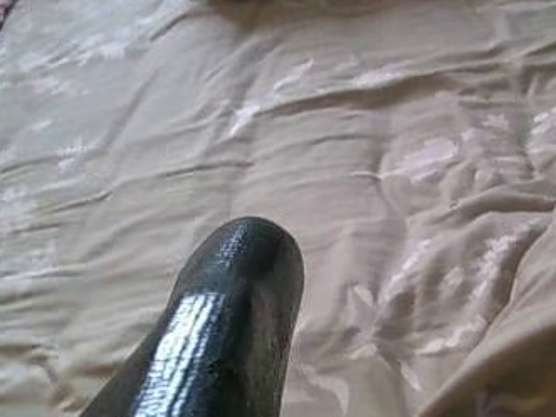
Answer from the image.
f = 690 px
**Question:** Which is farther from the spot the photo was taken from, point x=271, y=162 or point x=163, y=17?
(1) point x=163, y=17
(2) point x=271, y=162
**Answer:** 1

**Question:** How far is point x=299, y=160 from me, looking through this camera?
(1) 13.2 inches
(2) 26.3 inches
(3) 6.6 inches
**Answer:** 2

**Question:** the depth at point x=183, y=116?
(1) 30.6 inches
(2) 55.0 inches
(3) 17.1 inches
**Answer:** 1

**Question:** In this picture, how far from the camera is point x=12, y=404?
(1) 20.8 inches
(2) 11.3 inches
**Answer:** 1

